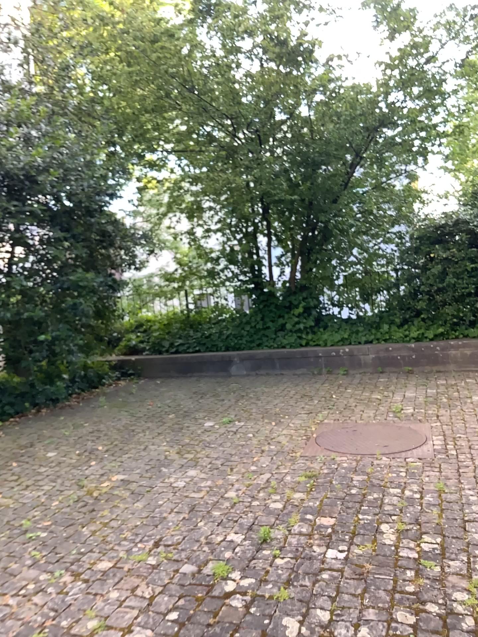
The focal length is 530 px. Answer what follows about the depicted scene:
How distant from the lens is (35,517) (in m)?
3.04

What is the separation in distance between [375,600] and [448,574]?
37 centimetres

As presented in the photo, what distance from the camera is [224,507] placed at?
304cm

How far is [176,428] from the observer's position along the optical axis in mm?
4855

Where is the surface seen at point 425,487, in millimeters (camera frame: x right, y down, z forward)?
(1081, 1015, 3080)

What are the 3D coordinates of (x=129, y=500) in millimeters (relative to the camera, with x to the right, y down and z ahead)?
(-655, 1140, 3230)

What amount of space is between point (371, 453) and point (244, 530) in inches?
54.0

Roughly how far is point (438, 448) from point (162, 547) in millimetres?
2093

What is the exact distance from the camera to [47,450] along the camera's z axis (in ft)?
14.2

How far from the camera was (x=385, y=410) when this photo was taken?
4.88m

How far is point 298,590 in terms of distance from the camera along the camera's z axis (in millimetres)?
2172

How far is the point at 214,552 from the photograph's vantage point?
8.30 ft

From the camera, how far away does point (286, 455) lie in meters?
3.88

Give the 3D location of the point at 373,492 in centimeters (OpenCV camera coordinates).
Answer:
(78, 104, 307)

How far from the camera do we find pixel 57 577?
2.39 metres
